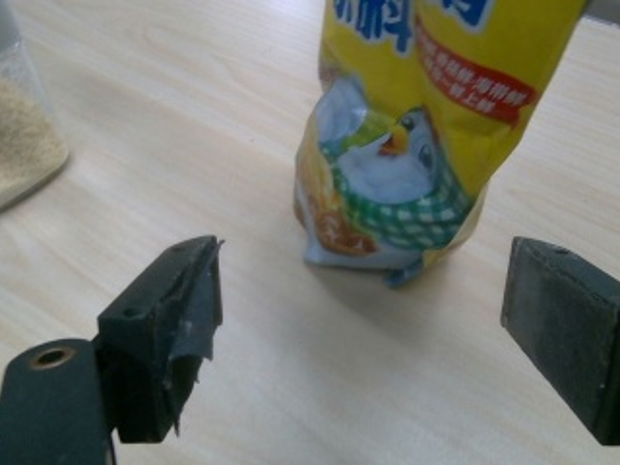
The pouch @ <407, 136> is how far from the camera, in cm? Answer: 14.3 centimeters
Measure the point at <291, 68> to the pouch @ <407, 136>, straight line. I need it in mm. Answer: 194 millimeters
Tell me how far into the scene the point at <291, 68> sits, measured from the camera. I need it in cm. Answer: 31.0 centimeters
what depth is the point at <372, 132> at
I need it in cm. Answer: 15.0 centimeters
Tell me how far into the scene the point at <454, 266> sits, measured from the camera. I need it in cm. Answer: 20.2 centimeters
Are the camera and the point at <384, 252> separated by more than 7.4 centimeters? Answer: yes
